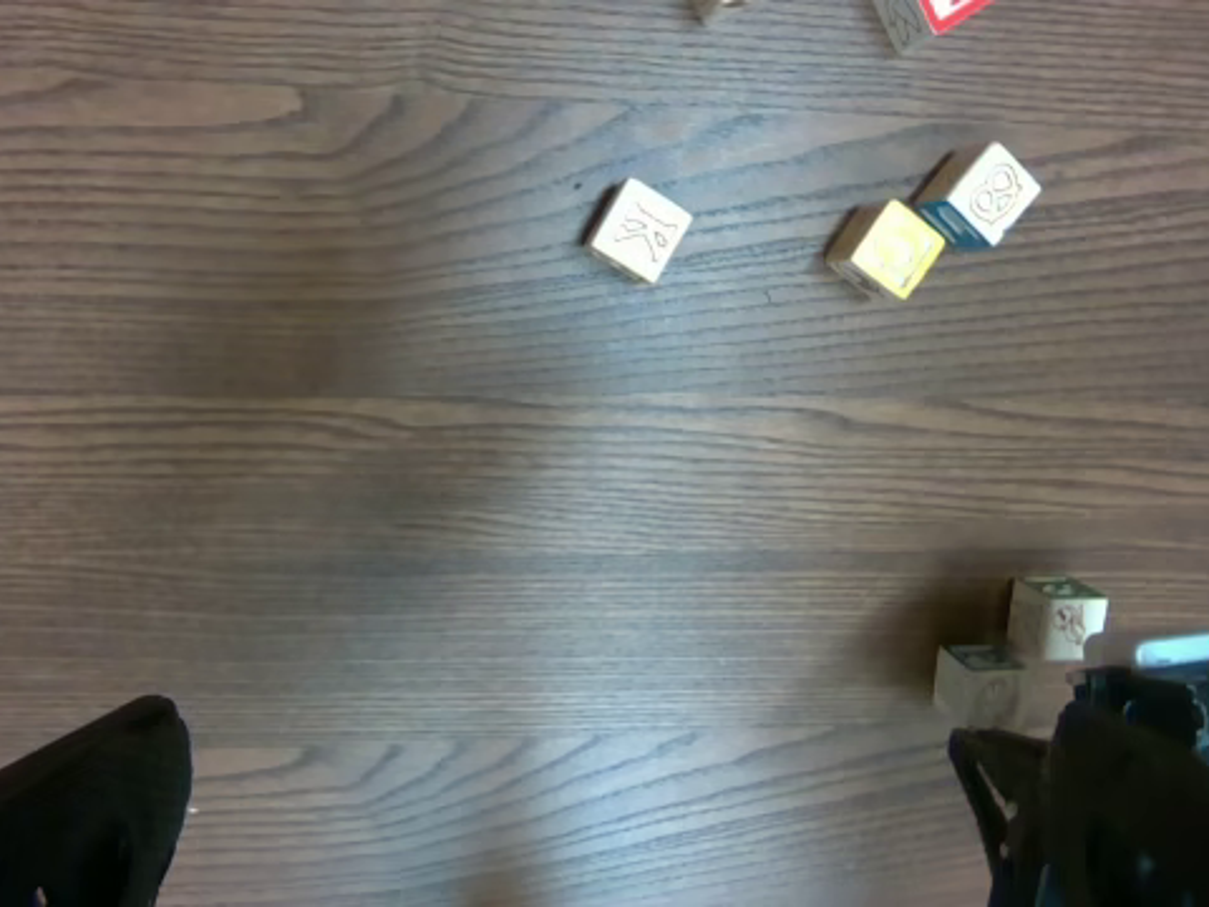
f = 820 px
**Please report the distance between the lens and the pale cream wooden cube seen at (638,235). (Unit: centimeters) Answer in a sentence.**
The distance from the camera to the pale cream wooden cube seen at (638,235) is 31.5 cm.

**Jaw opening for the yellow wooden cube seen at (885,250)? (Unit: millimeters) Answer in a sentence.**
The real width of the yellow wooden cube seen at (885,250) is roughly 37 mm.

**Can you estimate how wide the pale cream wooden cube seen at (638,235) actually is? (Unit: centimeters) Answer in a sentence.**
The breadth of the pale cream wooden cube seen at (638,235) is about 2.9 cm.

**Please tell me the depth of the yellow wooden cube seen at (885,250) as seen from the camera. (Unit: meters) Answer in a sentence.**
Along the camera's viewing axis, the yellow wooden cube seen at (885,250) is 0.327 m out.

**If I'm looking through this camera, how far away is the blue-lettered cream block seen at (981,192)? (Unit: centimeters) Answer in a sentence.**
Measured from the camera, the blue-lettered cream block seen at (981,192) is 32.6 cm away.

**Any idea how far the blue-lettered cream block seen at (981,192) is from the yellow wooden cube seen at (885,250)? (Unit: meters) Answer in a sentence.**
The real-world distance between the blue-lettered cream block seen at (981,192) and the yellow wooden cube seen at (885,250) is approximately 0.045 m.

